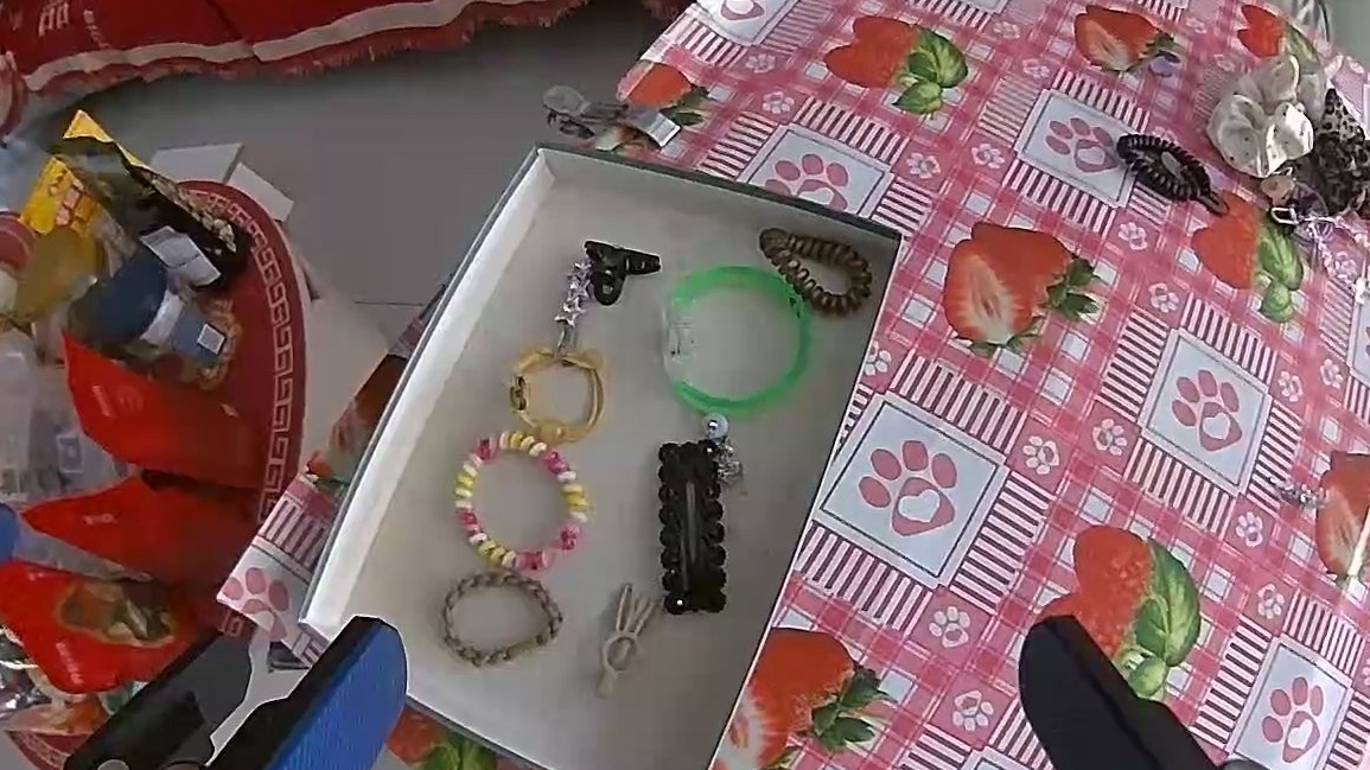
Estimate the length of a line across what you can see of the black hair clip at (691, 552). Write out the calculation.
True size ~ 8.1 cm
Endpoints: (688, 442), (694, 614)
Size in pixels = sqrt((694 - 688)**2 + (614 - 442)**2) = 172 px
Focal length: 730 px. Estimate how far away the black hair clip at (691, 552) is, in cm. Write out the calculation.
Distance from the camera = focal length * true size / size in pixels = 730 * 8.1 / 172 = 34.4 cm
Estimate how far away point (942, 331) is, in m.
0.362
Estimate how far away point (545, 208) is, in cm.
41.1
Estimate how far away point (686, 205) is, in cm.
38.8
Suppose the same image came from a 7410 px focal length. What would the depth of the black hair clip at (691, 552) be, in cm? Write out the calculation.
Distance from the camera = focal length * true size / size in pixels = 7410 * 8.1 / 172 = 349.0 cm
